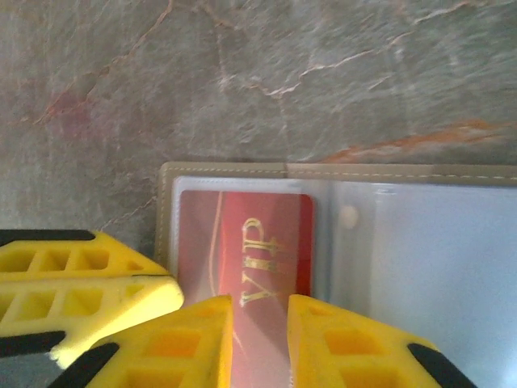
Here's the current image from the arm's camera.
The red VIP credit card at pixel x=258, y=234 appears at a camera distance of 10.7 centimetres.
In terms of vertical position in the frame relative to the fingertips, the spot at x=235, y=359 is further down.
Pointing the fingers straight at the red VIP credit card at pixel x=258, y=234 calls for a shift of 0.1 centimetres left and 1.3 centimetres up.
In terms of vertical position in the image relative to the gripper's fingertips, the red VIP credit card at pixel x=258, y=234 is further up.
